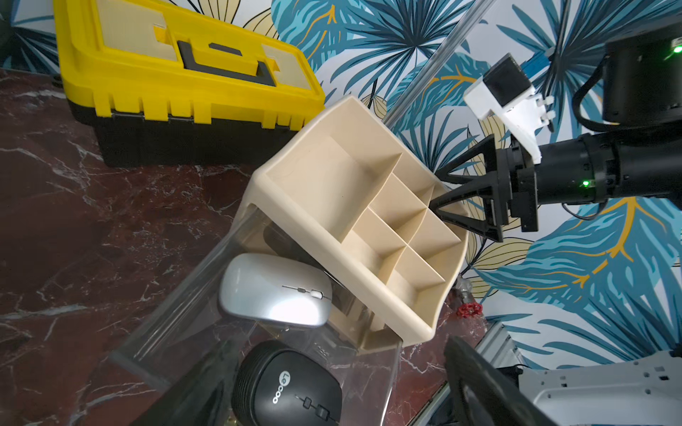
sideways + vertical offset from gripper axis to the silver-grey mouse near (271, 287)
6.4 cm to the left and 7.0 cm down

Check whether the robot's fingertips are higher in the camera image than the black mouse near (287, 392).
Yes

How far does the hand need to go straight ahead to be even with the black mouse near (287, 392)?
4.5 cm

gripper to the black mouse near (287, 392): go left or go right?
Left

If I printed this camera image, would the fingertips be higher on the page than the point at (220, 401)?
Yes

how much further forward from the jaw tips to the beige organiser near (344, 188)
19.6 cm

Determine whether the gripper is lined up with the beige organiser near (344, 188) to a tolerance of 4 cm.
Yes

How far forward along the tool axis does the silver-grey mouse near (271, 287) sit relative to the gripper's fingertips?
10.5 cm

